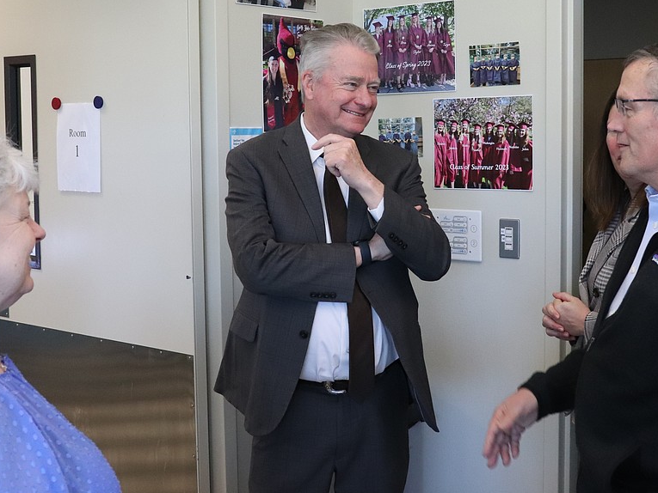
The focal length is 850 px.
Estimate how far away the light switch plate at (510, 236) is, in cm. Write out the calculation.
Endpoints: (509, 218), (509, 258)
True size ≈ 13.5 cm
Size in the image = 258 - 218 = 40 px
Distance from the camera = focal length · true size / size in the image = 850 · 13.5 / 40 = 286.9 cm
